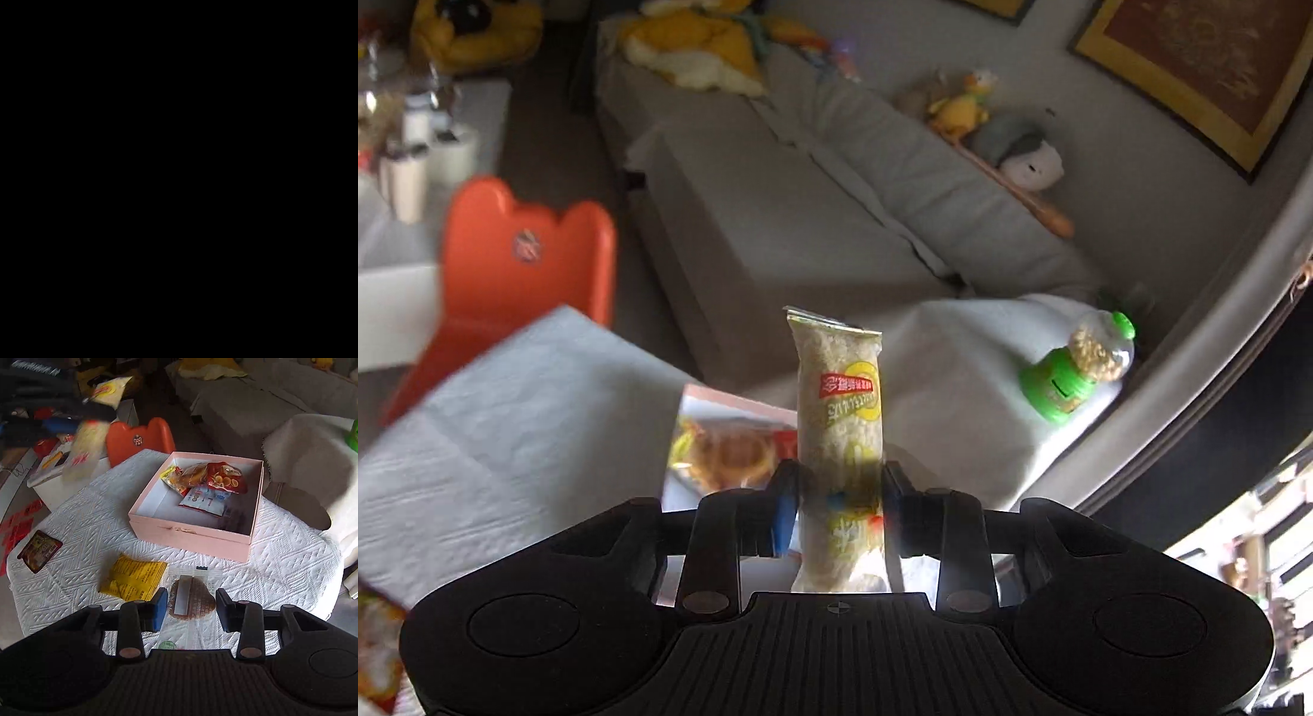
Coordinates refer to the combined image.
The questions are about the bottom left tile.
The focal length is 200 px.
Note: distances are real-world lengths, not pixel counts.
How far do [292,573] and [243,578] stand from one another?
3.23 inches

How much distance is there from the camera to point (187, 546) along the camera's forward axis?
0.332m

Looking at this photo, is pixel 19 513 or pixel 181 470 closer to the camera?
pixel 181 470

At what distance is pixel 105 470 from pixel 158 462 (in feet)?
1.688

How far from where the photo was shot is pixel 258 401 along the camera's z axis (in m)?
0.968

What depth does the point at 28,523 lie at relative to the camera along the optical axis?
135.9cm

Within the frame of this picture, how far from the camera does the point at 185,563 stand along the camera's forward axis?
1.078 ft

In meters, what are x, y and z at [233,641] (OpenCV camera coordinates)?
(0.071, 0.140, 0.242)

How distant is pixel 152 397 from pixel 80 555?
3.031 m

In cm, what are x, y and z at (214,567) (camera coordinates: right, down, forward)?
(5.4, 4.7, 31.4)

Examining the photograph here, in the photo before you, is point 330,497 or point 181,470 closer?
point 330,497

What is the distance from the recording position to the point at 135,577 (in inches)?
11.88

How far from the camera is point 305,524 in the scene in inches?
13.37

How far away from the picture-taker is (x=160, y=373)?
79.32 inches

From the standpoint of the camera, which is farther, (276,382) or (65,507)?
(276,382)

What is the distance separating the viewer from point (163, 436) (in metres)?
0.684

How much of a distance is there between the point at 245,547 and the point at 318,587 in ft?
0.455
